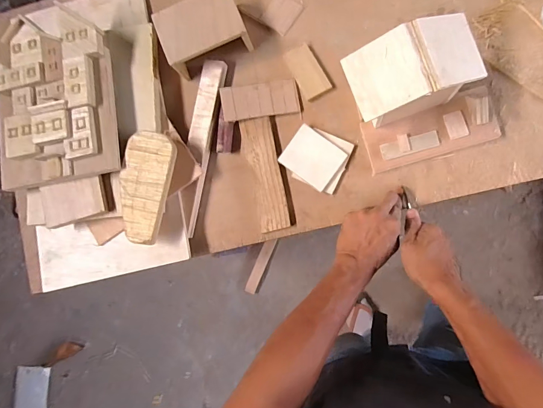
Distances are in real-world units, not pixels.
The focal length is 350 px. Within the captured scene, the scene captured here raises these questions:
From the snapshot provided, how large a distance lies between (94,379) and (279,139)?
134.9 cm

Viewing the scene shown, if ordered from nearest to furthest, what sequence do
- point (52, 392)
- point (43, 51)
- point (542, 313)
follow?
point (43, 51) → point (542, 313) → point (52, 392)

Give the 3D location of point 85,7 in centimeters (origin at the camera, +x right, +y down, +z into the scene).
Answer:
(-31.8, -33.8, 62.5)

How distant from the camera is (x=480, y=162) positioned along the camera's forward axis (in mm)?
512

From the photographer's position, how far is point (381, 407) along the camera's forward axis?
1.111 ft

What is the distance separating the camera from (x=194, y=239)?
1.920 feet

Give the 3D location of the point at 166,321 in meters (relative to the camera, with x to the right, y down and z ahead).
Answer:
(-0.410, 0.464, 1.412)

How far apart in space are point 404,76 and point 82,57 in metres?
0.474

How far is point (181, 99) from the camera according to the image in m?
0.618

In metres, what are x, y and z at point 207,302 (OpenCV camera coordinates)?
(-0.248, 0.383, 1.383)

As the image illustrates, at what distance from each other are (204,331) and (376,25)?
1.216 m

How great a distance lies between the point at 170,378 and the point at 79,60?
1.209m

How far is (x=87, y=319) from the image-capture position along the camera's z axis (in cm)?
147.1

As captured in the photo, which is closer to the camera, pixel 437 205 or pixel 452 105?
pixel 452 105

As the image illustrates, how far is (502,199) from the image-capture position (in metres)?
1.192

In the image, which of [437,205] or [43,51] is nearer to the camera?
[43,51]

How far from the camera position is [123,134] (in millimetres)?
564

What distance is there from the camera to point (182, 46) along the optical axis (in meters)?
0.544

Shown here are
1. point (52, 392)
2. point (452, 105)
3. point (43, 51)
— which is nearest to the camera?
point (452, 105)

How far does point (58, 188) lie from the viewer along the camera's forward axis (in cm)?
57.2

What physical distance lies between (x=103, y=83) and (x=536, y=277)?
4.667 ft

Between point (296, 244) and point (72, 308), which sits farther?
point (72, 308)

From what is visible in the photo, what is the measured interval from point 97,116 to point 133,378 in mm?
1216
